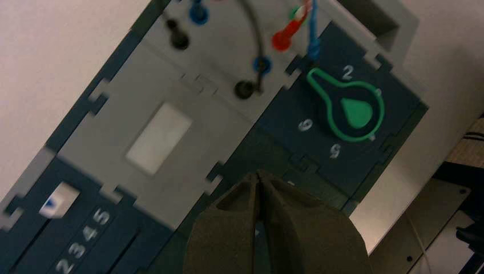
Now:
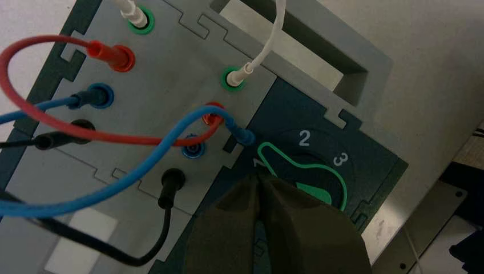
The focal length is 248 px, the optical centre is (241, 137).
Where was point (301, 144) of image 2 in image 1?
[345, 76]
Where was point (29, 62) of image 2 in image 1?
[116, 10]
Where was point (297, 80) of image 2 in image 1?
[346, 25]
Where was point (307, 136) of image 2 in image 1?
[351, 71]
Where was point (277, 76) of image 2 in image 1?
[332, 19]
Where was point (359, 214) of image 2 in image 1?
[387, 146]
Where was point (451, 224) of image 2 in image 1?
[455, 220]
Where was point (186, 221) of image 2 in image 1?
[247, 130]
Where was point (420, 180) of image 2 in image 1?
[431, 157]
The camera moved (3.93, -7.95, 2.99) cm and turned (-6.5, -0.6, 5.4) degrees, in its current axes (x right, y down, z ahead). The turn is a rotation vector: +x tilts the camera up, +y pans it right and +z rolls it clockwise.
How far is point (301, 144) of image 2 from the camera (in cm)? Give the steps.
In image 1: (345, 76)
Lens distortion: small
Without the rotation = (345, 76) rotated by (6.5, 0.6, -5.4) degrees = (344, 35)
Disparity in y = 35 − 144 = -109 px
Pixels from centre = 35 − 137 = -102 px
Depth = (focal length × move down − pixels from centre × move ahead) ÷ disparity = (248 × (-7.95) − (-102) × 2.99) ÷ (-109) = (-1971.6 − (-304.98)) ÷ (-109) = -1666.62 ÷ (-109) = 15.3 cm
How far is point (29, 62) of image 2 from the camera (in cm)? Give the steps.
In image 1: (116, 10)
Lens distortion: small
Without the rotation = (116, 10) rotated by (6.5, 0.6, -5.4) degrees = (98, -14)
Disparity in y = -14 − 62 = -76 px
Pixels from centre = -14 − 137 = -151 px
Depth = (focal length × move down − pixels from centre × move ahead) ÷ disparity = (248 × (-7.95) − (-151) × 2.99) ÷ (-76) = (-1971.6 − (-451.49)) ÷ (-76) = -1520.11 ÷ (-76) = 20.0 cm
